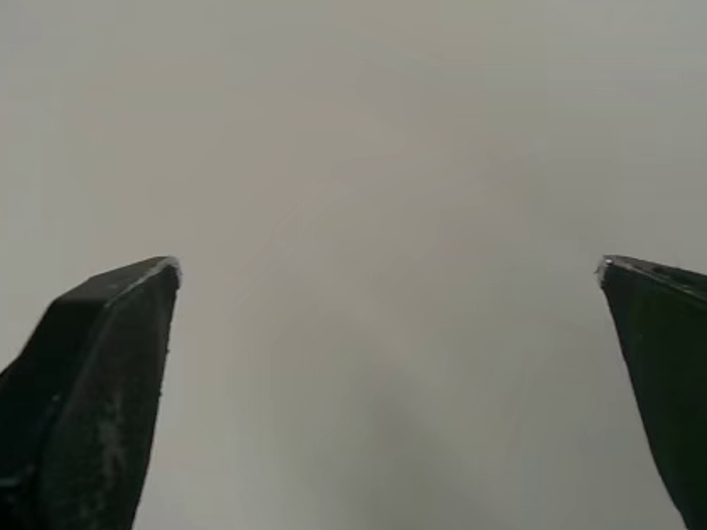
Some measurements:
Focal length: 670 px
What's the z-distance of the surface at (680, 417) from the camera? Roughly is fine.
0.08 m
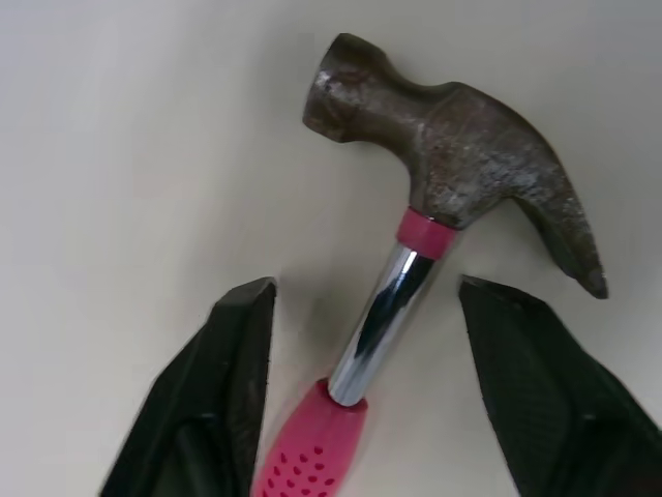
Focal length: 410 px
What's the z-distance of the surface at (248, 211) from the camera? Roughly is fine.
0.10 m
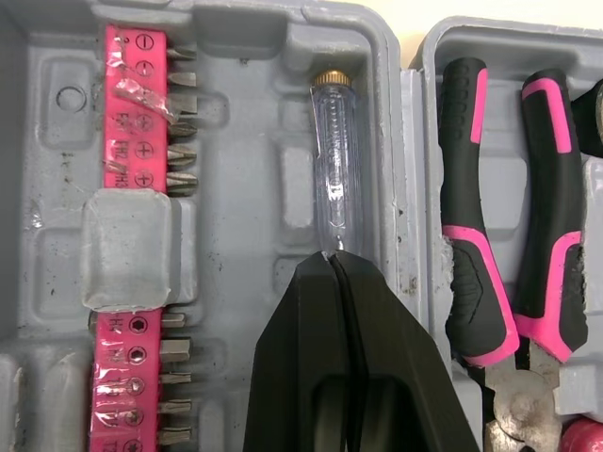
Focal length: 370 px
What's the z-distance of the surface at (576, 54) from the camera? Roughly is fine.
0.13 m
